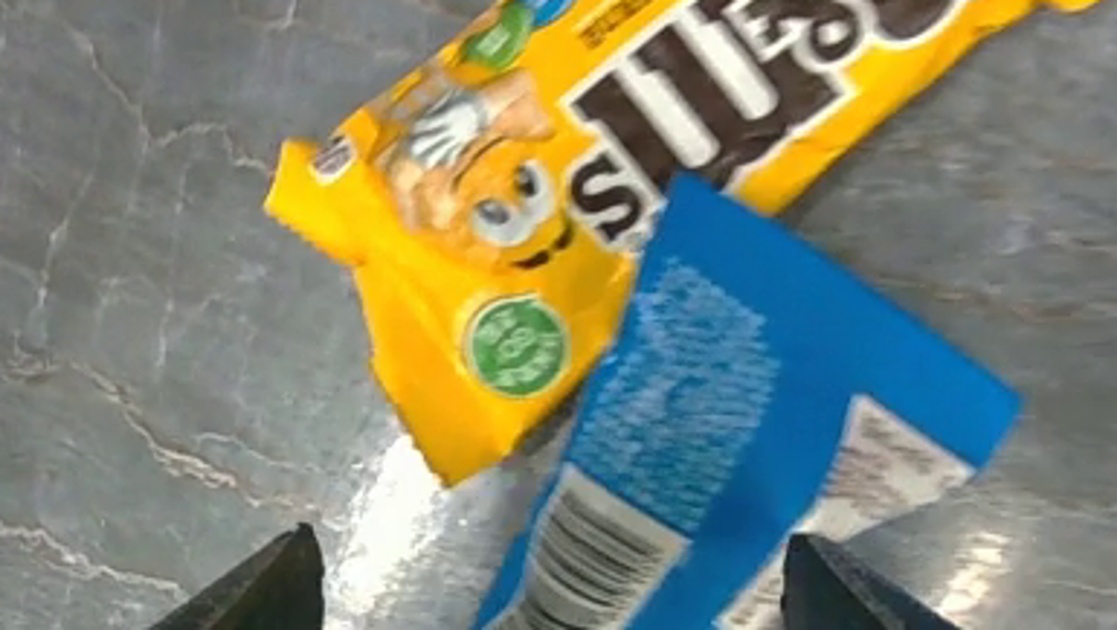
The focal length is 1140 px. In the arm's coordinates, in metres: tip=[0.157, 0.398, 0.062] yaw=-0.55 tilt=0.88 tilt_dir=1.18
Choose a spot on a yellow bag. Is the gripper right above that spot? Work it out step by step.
Yellow bag: pixel (703, 56)
Spot straight below the gripper: (582, 544)
Offset right in the picture ≈ 0.018 m
Offset up in the picture ≈ 0.073 m
Picture right, in the arm's axes = (cos(yaw), sin(yaw)) = (cos(-0.55), sin(-0.55)) = (0.853, -0.523)
Picture up, in the arm's axes = (-sin(yaw), cos(yaw)) = (0.523, 0.853)
Move = offset right · picture right + offset up · picture up = 0.018 · (0.853, -0.523) + 0.073 · (0.523, 0.853) = (0.054, 0.053) m
Target = tip + move = (0.157, 0.398) + (0.054, 0.053) = (0.211, 0.451) m
Distance to move = √(0.054² + 0.053²) = 0.076 m
Lined up (within 0.02 m)? 0.076 ≥ 0.02, so no
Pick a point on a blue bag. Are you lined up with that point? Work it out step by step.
Blue bag: pixel (645, 622)
Spot straight below the gripper: (582, 544)
Offset right in the picture ≈ 0.009 m
Offset up in the picture ≈ -0.012 m
Picture right, in the arm's axes = (cos(yaw), sin(yaw)) = (cos(-0.55), sin(-0.55)) = (0.853, -0.523)
Picture up, in the arm's axes = (-sin(yaw), cos(yaw)) = (0.523, 0.853)
Move = offset right · picture right + offset up · picture up = 0.009 · (0.853, -0.523) + (-0.012) · (0.523, 0.853) = (0.001, -0.015) m
Target = tip + move = (0.157, 0.398) + (0.001, -0.015) = (0.158, 0.383) m
Distance to move = √(0.001² + (-0.015)²) = 0.015 m
Lined up (within 0.02 m)? 0.015 < 0.02, so yes
